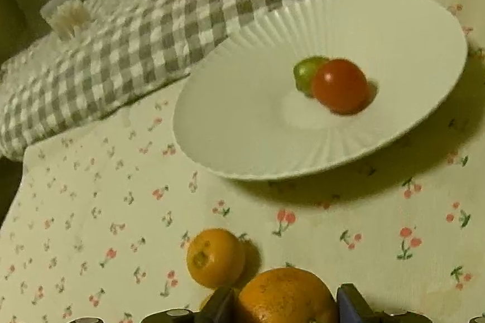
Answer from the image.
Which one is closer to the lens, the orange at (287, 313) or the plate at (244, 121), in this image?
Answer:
orange
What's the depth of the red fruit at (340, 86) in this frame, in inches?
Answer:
10.6
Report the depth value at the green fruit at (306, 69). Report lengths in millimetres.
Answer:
295
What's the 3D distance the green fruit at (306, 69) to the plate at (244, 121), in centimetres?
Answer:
5.9
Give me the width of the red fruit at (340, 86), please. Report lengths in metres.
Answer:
0.040
